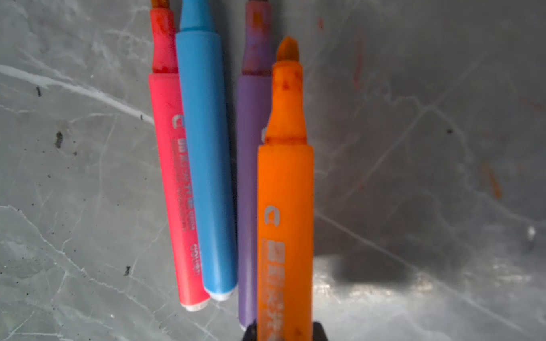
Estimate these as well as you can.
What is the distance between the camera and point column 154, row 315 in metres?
0.16 m
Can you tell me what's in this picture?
An orange marker is close to the camera, with pink, blue and purple markers lying side by side on a grey marble-patterned surface.
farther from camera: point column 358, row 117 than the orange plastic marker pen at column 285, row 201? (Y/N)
Y
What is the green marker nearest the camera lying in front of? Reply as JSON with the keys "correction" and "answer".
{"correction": "The marker nearest the camera is orange, not green.", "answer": "a grey, marble-patterned surface"}
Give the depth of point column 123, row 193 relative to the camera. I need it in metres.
0.14 m
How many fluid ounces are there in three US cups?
Three US cups hold 24 US fluid ounces.
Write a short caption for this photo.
Colourful markers on grey marble
